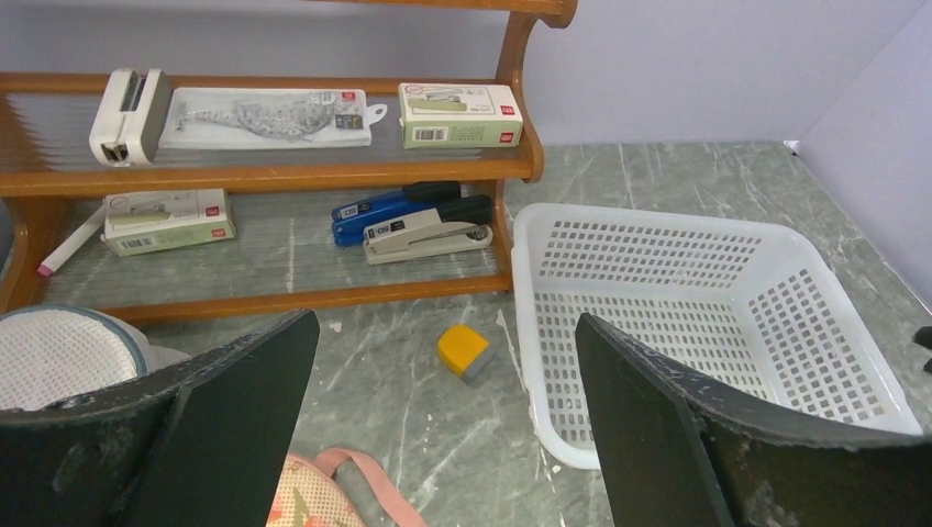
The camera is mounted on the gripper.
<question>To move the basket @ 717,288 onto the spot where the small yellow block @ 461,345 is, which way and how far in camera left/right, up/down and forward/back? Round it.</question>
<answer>Left: 12 in, down: 2 in, back: 4 in.</answer>
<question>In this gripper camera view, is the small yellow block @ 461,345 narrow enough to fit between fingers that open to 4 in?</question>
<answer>Yes.</answer>
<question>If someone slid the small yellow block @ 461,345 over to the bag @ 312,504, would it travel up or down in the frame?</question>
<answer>Down.</answer>
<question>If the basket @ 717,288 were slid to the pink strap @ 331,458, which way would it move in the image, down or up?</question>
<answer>Down.</answer>
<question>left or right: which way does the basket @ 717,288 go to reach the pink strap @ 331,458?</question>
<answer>Left.</answer>
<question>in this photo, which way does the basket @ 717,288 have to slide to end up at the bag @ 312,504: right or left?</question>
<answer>Left.</answer>
